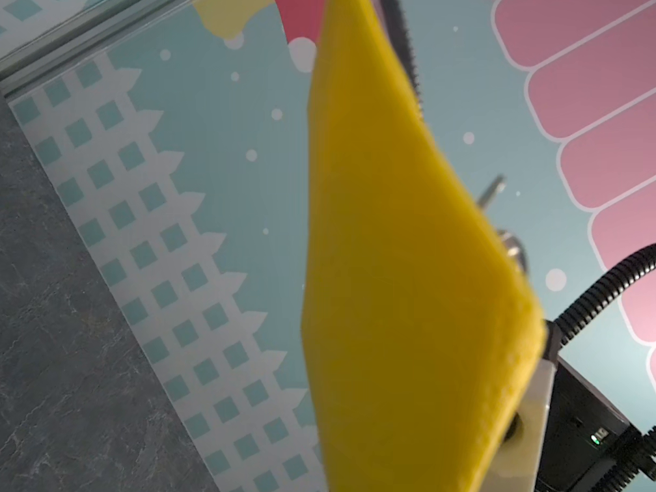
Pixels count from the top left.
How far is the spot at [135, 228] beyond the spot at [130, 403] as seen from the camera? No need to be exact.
13cm.
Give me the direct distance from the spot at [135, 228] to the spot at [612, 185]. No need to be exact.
69cm.
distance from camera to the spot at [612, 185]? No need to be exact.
60cm.
